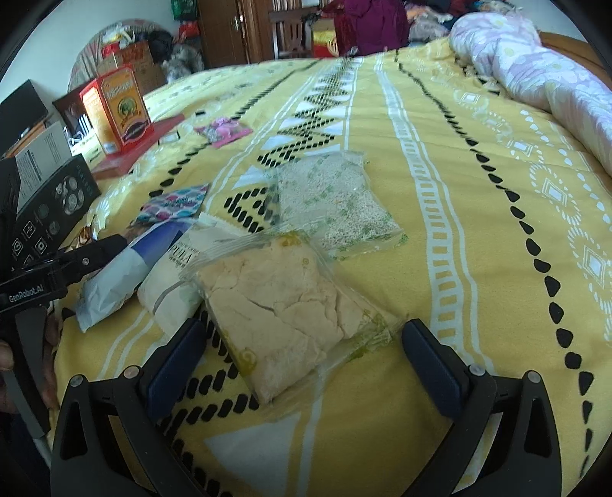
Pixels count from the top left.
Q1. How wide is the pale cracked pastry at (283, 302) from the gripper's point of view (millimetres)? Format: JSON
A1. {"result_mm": 55}

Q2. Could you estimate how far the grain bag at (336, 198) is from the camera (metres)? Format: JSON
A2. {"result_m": 0.140}

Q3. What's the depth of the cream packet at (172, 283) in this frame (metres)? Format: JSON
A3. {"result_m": 0.111}

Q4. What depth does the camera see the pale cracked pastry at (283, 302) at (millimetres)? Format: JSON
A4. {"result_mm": 98}

